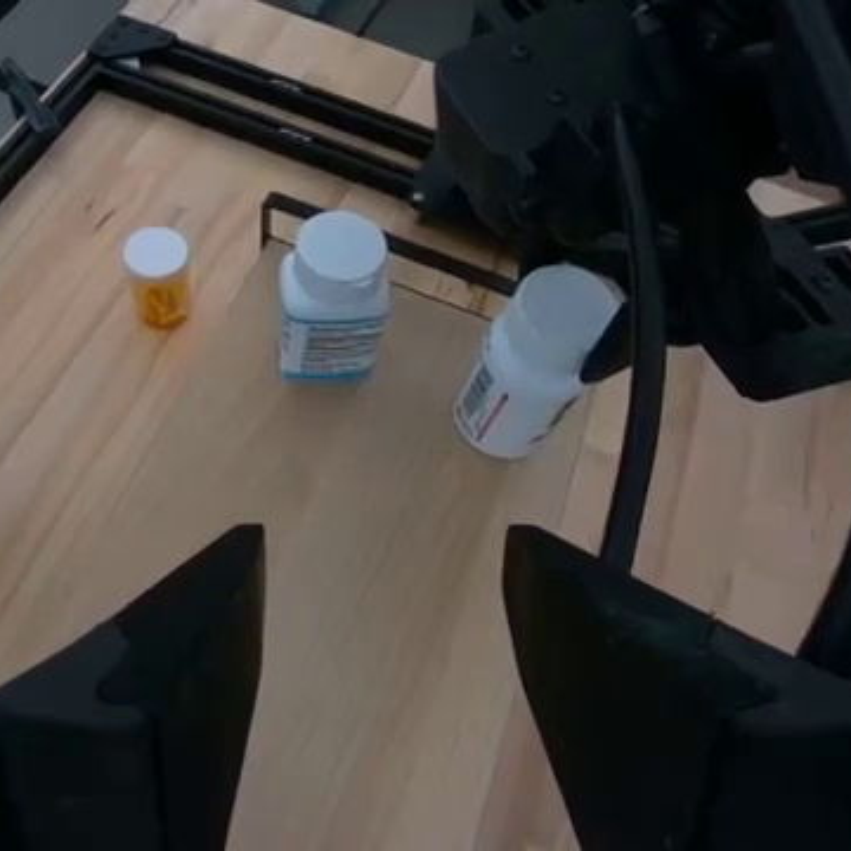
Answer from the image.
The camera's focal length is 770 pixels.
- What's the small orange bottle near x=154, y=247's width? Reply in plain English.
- Looks like 0.040 meters.
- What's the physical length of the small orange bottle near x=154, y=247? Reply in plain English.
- Around 0.073 meters long.
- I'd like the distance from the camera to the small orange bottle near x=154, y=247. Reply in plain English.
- 0.529 meters or so.
